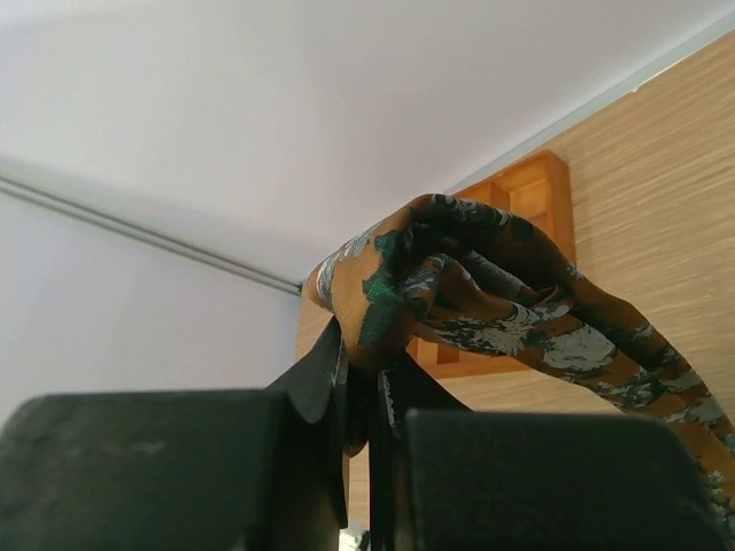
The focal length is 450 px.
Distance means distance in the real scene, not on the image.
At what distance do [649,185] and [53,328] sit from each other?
930 millimetres

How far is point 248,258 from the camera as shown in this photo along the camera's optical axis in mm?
1026

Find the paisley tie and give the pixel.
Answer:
(461, 287)

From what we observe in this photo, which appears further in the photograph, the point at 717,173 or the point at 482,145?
the point at 482,145

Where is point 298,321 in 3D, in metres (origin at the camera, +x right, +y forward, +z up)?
(-0.174, 1.103, -0.115)

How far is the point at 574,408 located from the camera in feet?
1.54

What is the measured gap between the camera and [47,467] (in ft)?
0.10

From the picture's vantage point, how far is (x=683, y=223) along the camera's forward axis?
0.44 metres

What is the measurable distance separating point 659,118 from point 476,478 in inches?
23.43

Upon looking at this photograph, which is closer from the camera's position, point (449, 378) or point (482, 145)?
point (449, 378)

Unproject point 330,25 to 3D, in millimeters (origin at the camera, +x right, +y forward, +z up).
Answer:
(-46, 526, 294)

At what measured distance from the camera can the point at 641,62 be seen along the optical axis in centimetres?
53.5

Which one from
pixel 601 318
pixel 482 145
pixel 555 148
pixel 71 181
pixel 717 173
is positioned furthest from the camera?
pixel 71 181

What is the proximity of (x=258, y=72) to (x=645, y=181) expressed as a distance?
1.602 feet

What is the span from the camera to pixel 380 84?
1.947 feet

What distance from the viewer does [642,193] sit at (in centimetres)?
48.6

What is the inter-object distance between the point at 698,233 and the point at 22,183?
1.03 metres

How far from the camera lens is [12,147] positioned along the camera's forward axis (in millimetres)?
741
